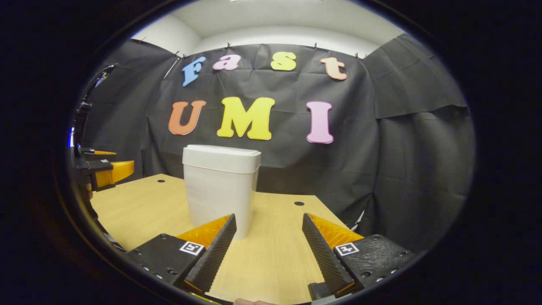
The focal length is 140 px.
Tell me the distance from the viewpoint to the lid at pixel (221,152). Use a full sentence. In this image, the depth of the lid at pixel (221,152) is roughly 29.7 cm.
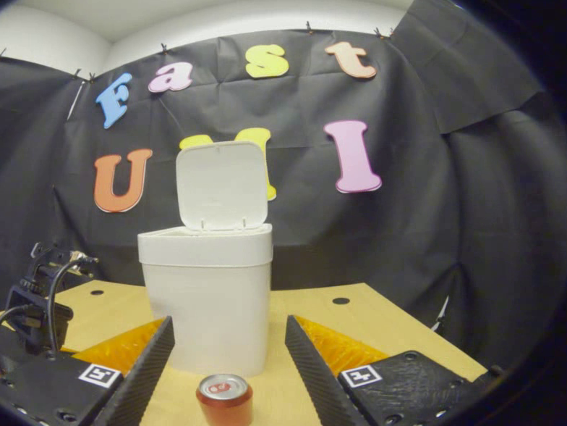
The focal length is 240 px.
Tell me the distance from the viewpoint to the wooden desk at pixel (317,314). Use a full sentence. In this image, the depth of the wooden desk at pixel (317,314) is roughly 57.7 cm.
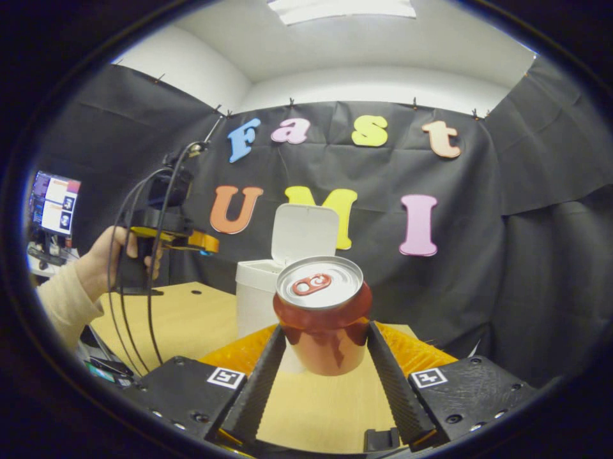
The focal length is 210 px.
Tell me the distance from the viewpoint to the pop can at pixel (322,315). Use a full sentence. In this image, the depth of the pop can at pixel (322,315) is roughly 9.9 cm.
